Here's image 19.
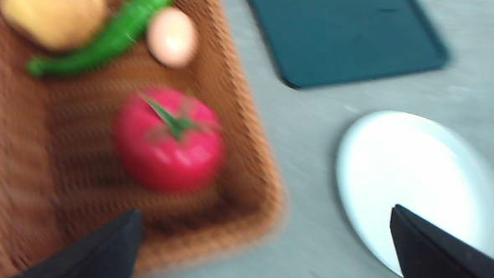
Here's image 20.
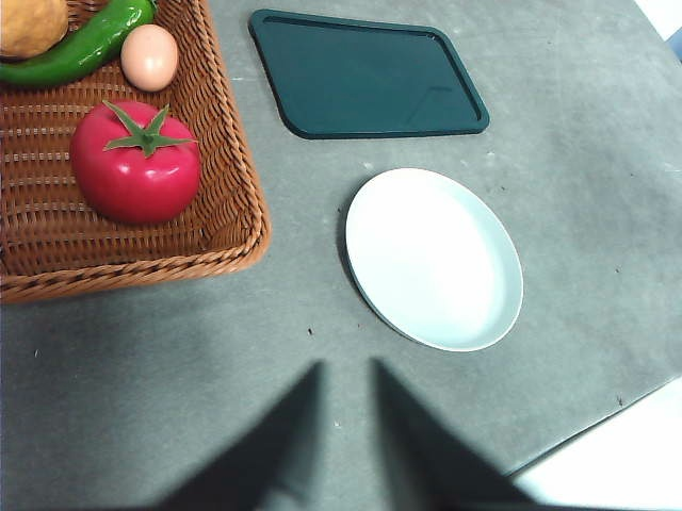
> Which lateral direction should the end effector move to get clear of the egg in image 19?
right
